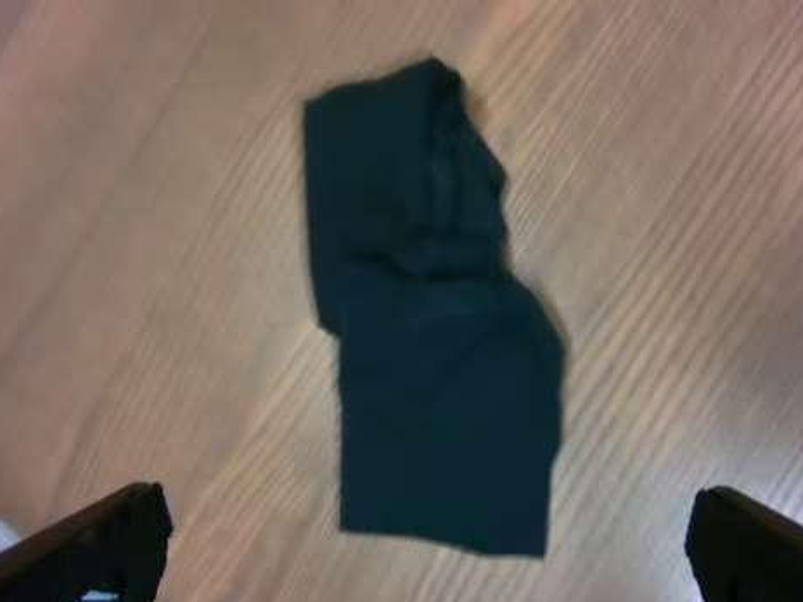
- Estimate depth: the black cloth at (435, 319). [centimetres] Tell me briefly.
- From the lens, the black cloth at (435, 319) is about 38.9 centimetres away.
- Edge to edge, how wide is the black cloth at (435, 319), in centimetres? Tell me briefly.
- The estimated width of the black cloth at (435, 319) is 15.4 centimetres.
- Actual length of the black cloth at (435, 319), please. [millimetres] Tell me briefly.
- The true length of the black cloth at (435, 319), not its pixel size, is 338 millimetres.
